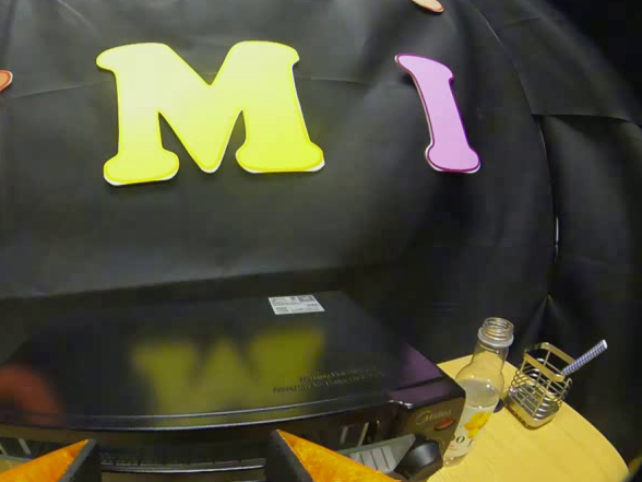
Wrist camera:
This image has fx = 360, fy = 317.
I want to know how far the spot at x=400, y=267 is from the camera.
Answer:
Its depth is about 581 mm.
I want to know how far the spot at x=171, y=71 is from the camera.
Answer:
Its depth is about 438 mm.
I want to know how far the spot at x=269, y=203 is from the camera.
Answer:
Its depth is about 487 mm.
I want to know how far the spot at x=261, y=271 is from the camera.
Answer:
Its depth is about 483 mm.
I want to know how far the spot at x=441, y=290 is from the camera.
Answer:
Its depth is about 627 mm.
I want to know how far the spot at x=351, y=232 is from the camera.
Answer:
Its depth is about 538 mm.
